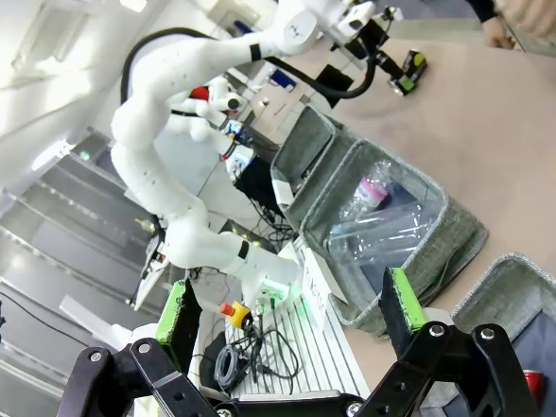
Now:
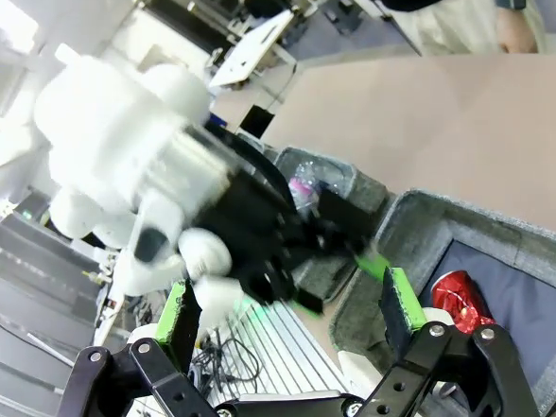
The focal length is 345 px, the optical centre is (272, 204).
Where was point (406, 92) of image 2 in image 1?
[505, 91]
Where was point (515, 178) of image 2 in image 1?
out of view
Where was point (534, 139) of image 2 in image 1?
out of view
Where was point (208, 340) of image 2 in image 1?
[250, 323]
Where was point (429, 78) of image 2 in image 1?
[535, 82]
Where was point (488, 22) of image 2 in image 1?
out of view
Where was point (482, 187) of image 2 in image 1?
out of view
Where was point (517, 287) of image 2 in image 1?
out of view
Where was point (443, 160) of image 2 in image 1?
[543, 193]
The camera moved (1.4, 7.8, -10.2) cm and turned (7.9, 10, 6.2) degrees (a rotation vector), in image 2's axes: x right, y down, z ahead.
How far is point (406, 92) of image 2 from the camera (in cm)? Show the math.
Match in image 1: (505, 91)
Lens distortion: too large to triangulate
Depth ≈ 69.7 cm
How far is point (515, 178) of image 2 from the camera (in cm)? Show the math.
Match in image 1: out of view, so can't triangulate
Depth ≈ 37.7 cm
